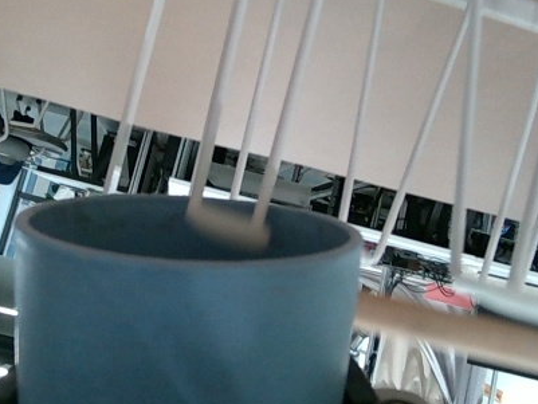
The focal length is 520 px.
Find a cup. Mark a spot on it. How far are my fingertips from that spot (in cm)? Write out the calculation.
Where the fingertips would meet: pixel (191, 366), depth ≈ 16.4 cm
Cup: pixel (180, 359), depth ≈ 8.9 cm
Forward = object depth − fingertip depth = 8.9 − 16.4 = -7.5 cm
Right of the fingertips ≈ 0.3 cm
Down from the fingertips ≈ -3.0 cm
Straight-line distance = √(forward² + right² + down²) = √((-7.5)² + 0.3² + (-3.0)²) = 8.1 cm
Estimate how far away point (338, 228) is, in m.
0.127
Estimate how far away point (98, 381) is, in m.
0.091
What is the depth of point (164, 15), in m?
0.407
